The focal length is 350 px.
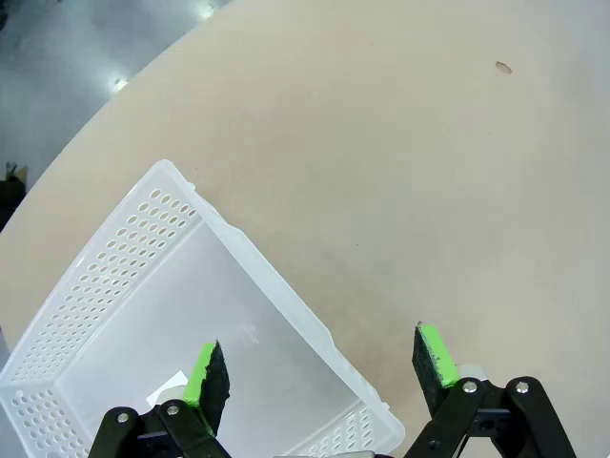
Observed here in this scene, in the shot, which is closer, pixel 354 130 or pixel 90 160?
pixel 354 130

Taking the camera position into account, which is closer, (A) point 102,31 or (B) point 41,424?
(B) point 41,424

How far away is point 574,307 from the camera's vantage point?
207 millimetres

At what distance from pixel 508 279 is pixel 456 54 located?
0.191m

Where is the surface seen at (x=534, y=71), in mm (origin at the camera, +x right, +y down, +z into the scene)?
(207, -147, 238)

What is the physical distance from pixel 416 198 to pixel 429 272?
5.3 centimetres

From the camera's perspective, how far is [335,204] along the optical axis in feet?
0.816

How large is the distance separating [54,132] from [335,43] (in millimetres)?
1785

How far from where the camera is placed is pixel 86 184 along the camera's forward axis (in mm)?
290

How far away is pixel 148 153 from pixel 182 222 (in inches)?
3.21

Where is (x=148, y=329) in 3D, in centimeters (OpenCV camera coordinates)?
(-13.0, 8.0, 26.1)

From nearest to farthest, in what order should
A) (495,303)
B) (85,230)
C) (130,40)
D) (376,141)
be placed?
(495,303) < (376,141) < (85,230) < (130,40)

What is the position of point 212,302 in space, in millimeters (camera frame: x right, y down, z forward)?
(-71, 53, 255)

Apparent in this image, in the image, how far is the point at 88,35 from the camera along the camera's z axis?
1499 millimetres

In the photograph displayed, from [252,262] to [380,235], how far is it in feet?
0.323

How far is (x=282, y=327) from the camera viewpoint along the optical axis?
0.244 metres

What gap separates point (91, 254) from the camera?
0.668 feet

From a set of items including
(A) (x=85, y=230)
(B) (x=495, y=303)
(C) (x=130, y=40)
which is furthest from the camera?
(C) (x=130, y=40)

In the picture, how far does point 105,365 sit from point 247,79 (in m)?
0.286

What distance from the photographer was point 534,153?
0.753 feet

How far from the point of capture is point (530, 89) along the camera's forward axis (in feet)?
0.776

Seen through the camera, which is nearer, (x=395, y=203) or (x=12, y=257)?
(x=395, y=203)

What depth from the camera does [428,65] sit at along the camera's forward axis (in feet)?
0.831
